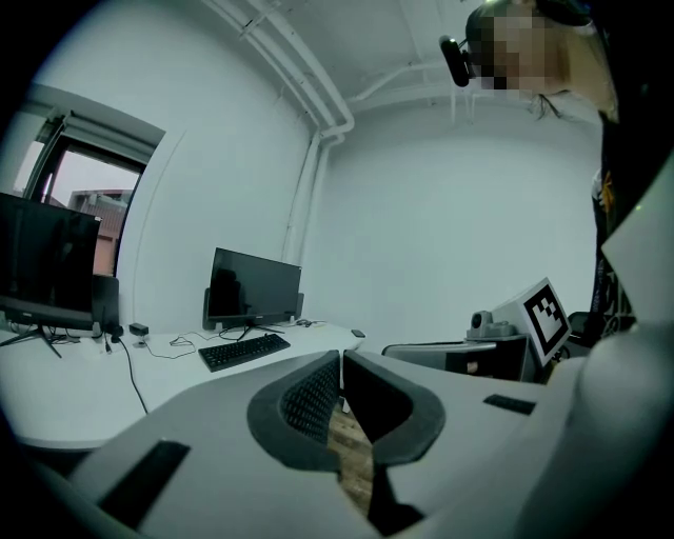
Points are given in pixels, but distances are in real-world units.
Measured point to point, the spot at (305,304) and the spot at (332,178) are 141cm apart.
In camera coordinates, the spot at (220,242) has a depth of 87cm.
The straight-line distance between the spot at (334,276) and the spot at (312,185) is 99cm.
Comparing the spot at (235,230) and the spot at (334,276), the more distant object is the spot at (334,276).
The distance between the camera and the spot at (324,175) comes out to 162cm.
